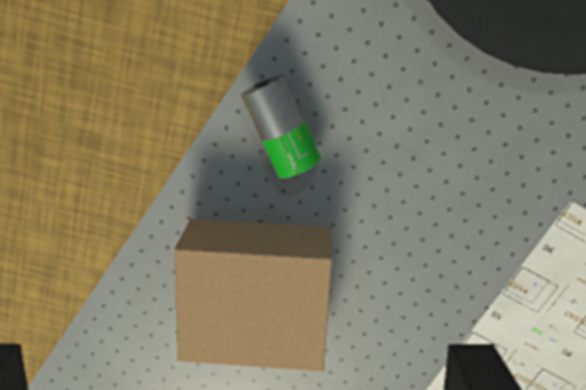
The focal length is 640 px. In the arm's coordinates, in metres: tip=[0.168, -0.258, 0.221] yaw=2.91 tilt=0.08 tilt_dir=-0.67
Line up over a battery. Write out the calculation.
Battery: pixel (282, 126)
Spot straight below the gripper: (290, 139)
Gap right in the picture ≈ -0.004 m
Gap up in the picture ≈ 0.006 m
Picture right, in the arm's axes = (cos(yaw), sin(yaw)) = (cos(2.91), sin(2.91)) = (-0.973, 0.230)
Picture up, in the arm's axes = (-sin(yaw), cos(yaw)) = (-0.230, -0.973)
Move = gap right × picture right + gap up × picture up = -0.004 × (-0.973, 0.230) + 0.006 × (-0.230, -0.973) = (0.003, -0.007) m
New position = tip + move = (0.168, -0.258) + (0.003, -0.007) = (0.171, -0.265) m
Distance to move = √(0.003² + (-0.007)²) = 0.008 m
Lined up to begin with (within 0.02 m)? 0.008 < 0.02, so yes
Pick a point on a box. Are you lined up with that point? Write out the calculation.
Box: pixel (252, 294)
Spot straight below the gripper: (290, 139)
Gap right in the picture ≈ -0.019 m
Gap up in the picture ≈ -0.084 m
Picture right, in the arm's axes = (cos(yaw), sin(yaw)) = (cos(2.91), sin(2.91)) = (-0.973, 0.230)
Picture up, in the arm's axes = (-sin(yaw), cos(yaw)) = (-0.230, -0.973)
Move = gap right × picture right + gap up × picture up = -0.019 × (-0.973, 0.230) + (-0.084) × (-0.230, -0.973) = (0.038, 0.077) m
New position = tip + move = (0.168, -0.258) + (0.038, 0.077) = (0.206, -0.181) m
Distance to move = √(0.038² + 0.077²) = 0.086 m
Lined up (within 0.02 m)? 0.086 ≥ 0.02, so no
